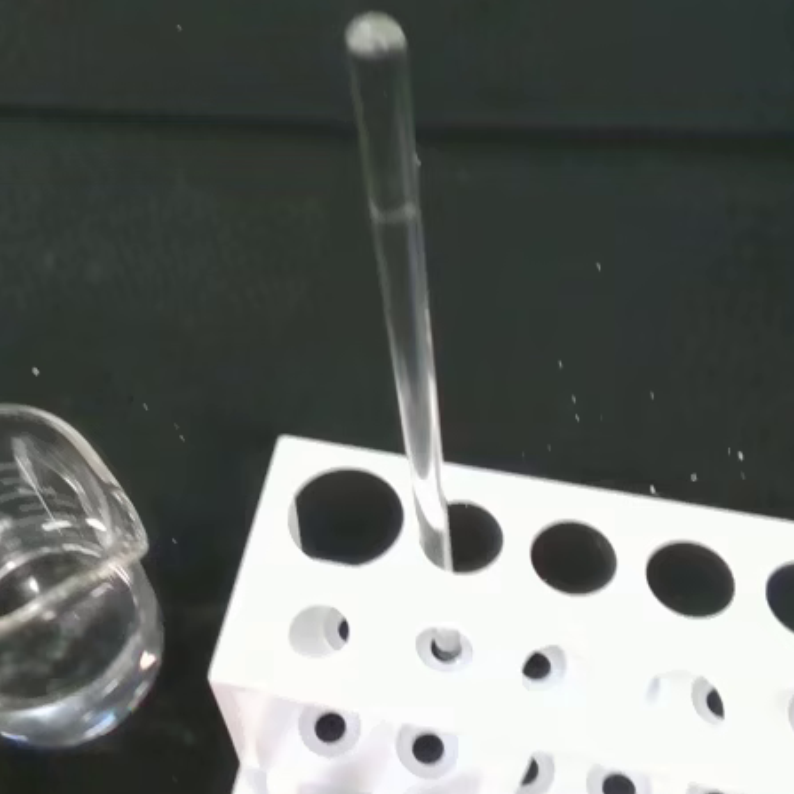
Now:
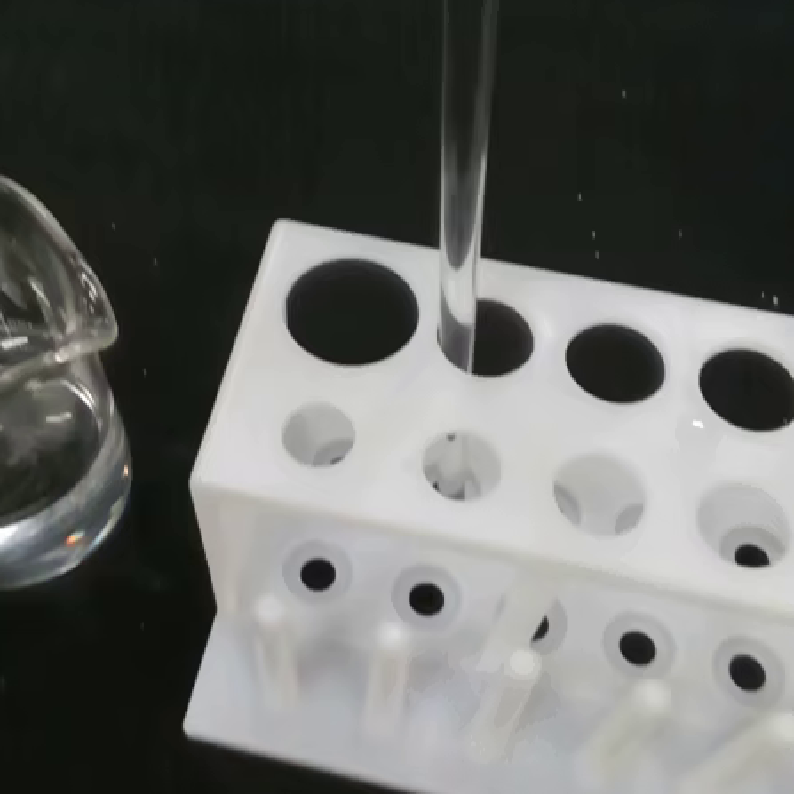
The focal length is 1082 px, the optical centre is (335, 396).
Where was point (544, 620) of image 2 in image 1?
[532, 765]
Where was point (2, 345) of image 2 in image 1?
[46, 528]
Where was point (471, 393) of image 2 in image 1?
[450, 586]
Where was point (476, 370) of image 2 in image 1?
[454, 566]
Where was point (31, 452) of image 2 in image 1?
[75, 644]
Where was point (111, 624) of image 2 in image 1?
[147, 779]
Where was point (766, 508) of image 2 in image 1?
[706, 687]
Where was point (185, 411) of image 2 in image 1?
[209, 575]
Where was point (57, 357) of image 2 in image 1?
[99, 573]
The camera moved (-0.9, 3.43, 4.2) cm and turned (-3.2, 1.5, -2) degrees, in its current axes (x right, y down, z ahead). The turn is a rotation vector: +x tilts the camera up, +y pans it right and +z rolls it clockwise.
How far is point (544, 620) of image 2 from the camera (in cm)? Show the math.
In image 1: (532, 765)
Lens distortion: small
Corrected for the turn = (532, 765) rotated by (3.2, -1.5, 2) degrees = (488, 703)
Disparity in y = 703 − 620 = 83 px
Pixels from centre = 703 − 396 = 307 px
Depth = (focal length × move down − pixels from centre × move ahead) / disparity = (1082 × 3.43 − 307 × 4.2) / 83 = (3711.26 − 1289.4) / 83 = 2421.86 / 83 = 29.2 cm
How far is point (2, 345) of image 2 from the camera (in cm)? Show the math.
In image 1: (46, 528)
Lens distortion: small
Corrected for the turn = (46, 528) rotated by (3.2, -1.5, 2) degrees = (14, 457)
Disparity in y = 457 − 345 = 112 px
Pixels from centre = 457 − 396 = 61 px
Depth = (focal length × move down − pixels from centre × move ahead) / disparity = (1082 × 3.43 − 61 × 4.2) / 112 = (3711.26 − 256.2) / 112 = 3455.06 / 112 = 30.8 cm
